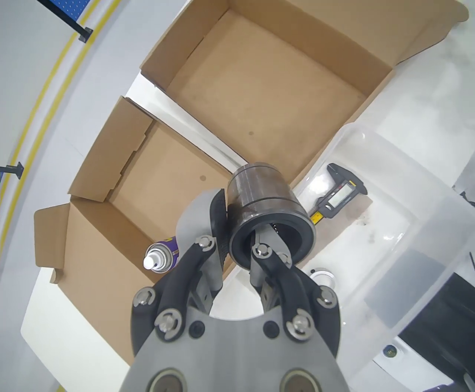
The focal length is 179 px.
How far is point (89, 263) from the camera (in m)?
0.35
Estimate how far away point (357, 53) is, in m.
0.23
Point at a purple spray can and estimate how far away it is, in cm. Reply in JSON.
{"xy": [161, 255], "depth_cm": 24.0}
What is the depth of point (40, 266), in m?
0.36
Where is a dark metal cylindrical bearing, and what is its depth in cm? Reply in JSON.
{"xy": [265, 200], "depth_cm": 10.9}
